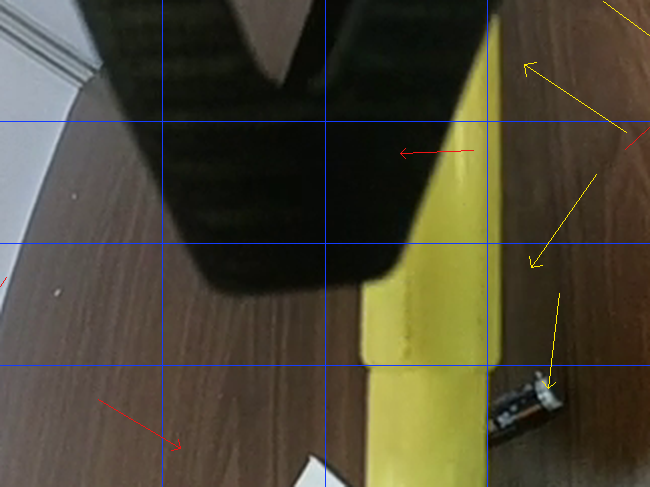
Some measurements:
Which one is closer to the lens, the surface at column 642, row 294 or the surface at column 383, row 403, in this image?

the surface at column 383, row 403

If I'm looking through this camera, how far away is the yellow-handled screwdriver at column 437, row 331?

8.1 cm

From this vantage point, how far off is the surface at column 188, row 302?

36.6 cm

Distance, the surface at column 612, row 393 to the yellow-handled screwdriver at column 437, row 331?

12.0 cm

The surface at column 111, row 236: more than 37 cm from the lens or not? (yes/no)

yes

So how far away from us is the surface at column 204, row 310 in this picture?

34.9 cm

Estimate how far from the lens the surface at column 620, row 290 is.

18.8 cm

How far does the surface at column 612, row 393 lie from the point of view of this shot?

17.6 cm

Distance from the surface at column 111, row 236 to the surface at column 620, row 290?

39.2 cm

